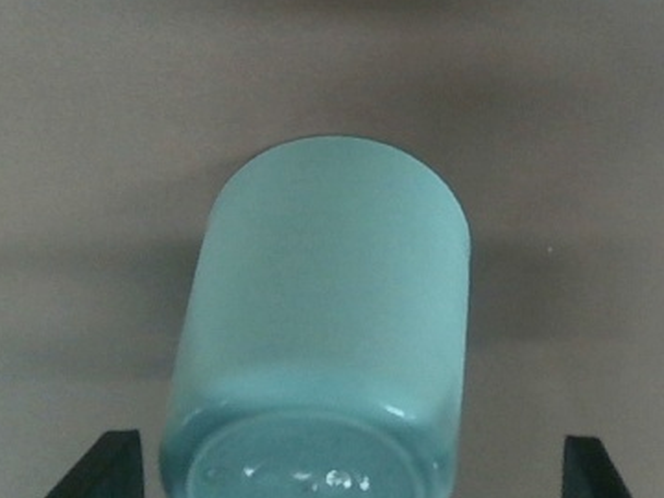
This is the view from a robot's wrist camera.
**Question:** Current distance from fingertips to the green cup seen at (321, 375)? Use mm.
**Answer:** ~52 mm.

